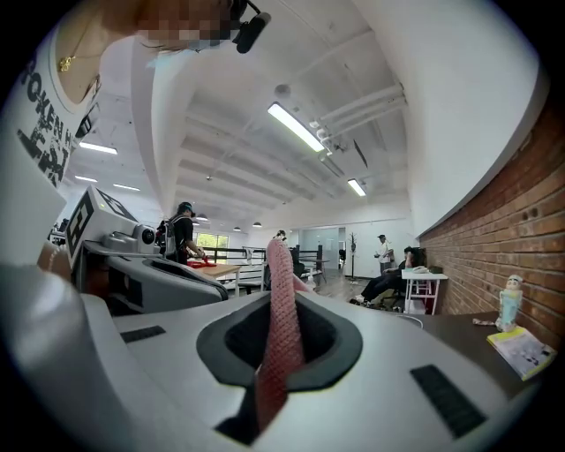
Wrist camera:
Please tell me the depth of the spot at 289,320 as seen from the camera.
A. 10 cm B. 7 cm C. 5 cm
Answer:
B.
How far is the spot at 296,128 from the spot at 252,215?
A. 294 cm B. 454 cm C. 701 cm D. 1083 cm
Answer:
B.
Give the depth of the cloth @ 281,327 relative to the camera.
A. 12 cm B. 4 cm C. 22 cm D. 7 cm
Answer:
D.
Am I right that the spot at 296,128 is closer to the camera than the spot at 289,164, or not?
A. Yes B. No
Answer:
A.
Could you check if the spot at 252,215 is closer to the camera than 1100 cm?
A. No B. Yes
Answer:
B.
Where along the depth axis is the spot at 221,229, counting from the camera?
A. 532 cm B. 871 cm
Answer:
A.
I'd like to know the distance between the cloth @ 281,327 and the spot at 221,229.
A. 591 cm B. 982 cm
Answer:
A.
